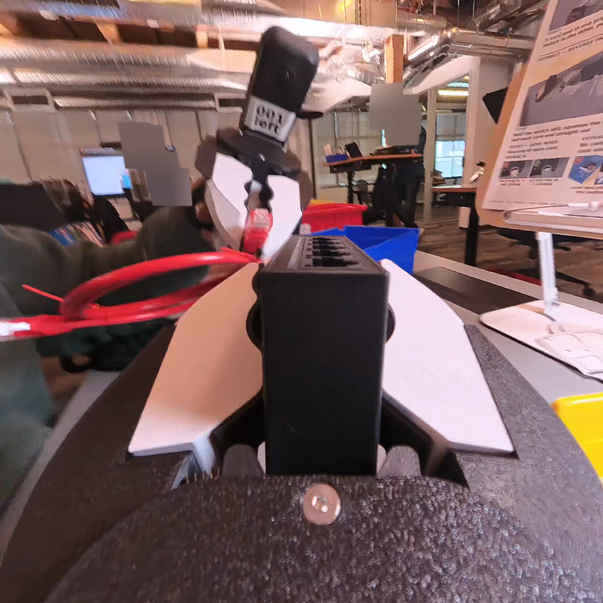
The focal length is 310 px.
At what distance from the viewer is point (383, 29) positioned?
3.457m

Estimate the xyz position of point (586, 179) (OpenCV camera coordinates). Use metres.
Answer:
(0.320, -0.138, 0.322)

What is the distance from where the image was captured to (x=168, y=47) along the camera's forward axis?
4.648m

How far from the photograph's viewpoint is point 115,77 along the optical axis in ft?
16.089

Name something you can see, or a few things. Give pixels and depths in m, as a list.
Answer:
- black switch (322, 348): 0.061 m
- stand (548, 274): 0.424 m
- plug (258, 221): 0.167 m

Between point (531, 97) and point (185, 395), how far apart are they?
1.776 ft

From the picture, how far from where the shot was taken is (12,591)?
0.049 metres

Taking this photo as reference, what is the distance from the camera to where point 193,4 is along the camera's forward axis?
9.181 ft

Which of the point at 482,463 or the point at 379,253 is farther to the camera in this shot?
the point at 379,253

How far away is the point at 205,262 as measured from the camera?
169mm

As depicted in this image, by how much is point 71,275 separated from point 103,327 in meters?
0.072

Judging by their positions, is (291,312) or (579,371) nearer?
(291,312)

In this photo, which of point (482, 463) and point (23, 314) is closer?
point (482, 463)

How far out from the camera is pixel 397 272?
0.113 meters

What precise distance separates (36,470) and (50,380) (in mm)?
174

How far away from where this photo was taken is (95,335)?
42.0 cm

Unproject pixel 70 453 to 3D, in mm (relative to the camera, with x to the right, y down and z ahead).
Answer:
(-44, 29, 65)

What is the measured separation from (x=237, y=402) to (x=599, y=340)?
1.559 ft
